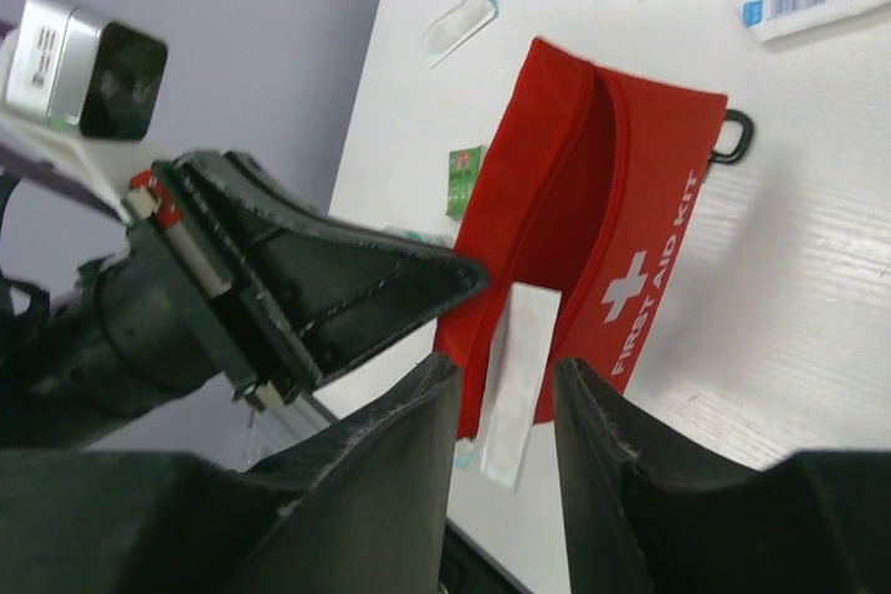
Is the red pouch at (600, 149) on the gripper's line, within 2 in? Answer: Yes
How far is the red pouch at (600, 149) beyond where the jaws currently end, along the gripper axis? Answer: 0.099 m along the approach axis.
